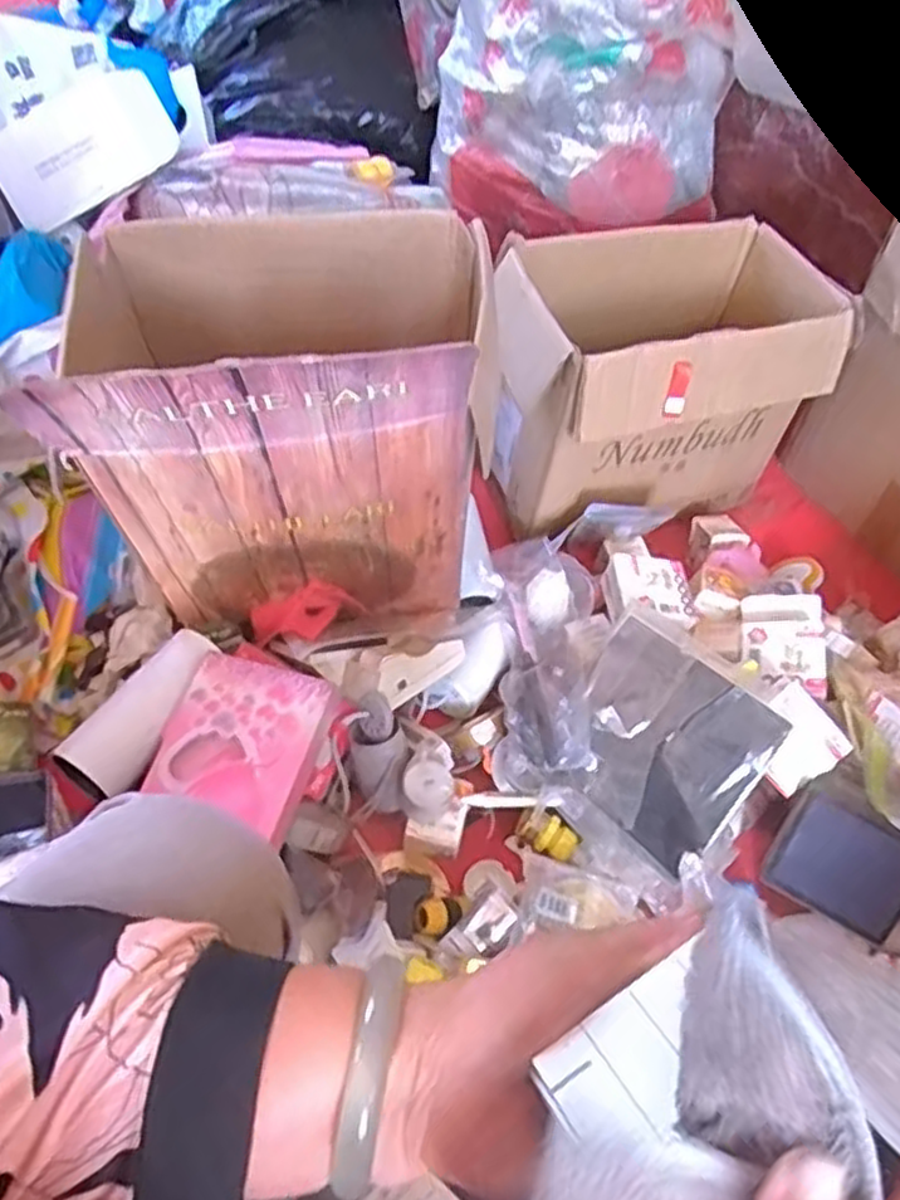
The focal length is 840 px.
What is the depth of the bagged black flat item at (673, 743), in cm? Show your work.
Endpoints: (593, 669), (750, 794)
Physical size ≈ 19.6 cm
Size in the image = √((750 − 593)² + (794 − 669)²) = 201 px
Distance = focal length × physical size ÷ size in the image = 840 × 19.6 ÷ 201 = 81.9 cm
